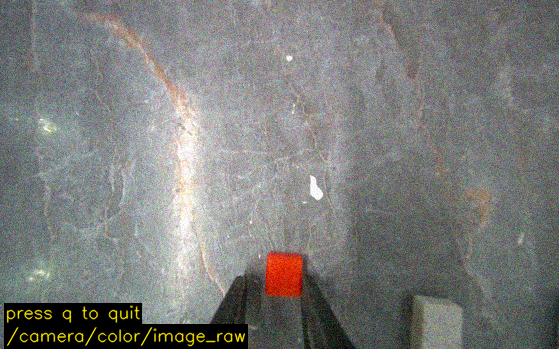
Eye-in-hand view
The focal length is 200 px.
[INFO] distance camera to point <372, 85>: 10.1 cm.
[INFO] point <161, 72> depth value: 10.3 cm.
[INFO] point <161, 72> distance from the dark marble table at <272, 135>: 6.6 cm.
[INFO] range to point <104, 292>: 9.8 cm.
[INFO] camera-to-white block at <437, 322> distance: 8.9 cm.
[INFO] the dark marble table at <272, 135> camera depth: 10.1 cm.
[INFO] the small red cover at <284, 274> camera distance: 9.2 cm.
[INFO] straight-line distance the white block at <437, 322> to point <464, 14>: 14.4 cm.
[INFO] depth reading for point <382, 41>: 10.2 cm.
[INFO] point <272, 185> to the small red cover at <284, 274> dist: 4.0 cm.
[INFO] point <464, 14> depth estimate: 10.2 cm.
